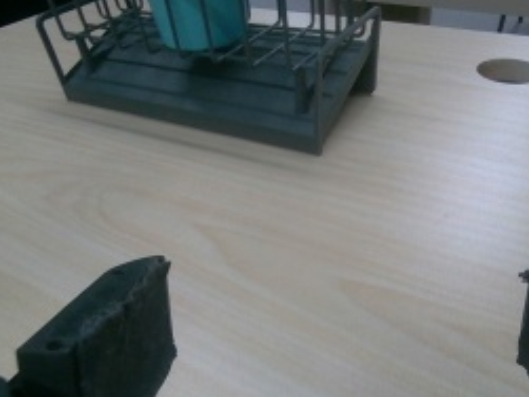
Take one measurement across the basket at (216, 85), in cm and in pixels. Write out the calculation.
True size ≈ 24.9 cm
Opposite edges: (57, 74), (374, 74)
Size in pixels = 374 - 57 = 317 px
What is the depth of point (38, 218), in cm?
25.9
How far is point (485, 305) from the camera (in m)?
0.196
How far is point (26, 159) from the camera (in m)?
0.309
